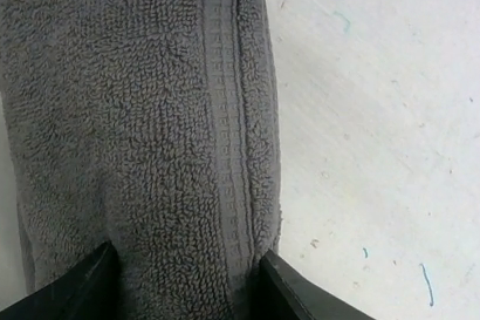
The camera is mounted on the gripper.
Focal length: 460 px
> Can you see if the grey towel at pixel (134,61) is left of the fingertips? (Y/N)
Y
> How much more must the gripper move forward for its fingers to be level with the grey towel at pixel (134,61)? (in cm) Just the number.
3.0
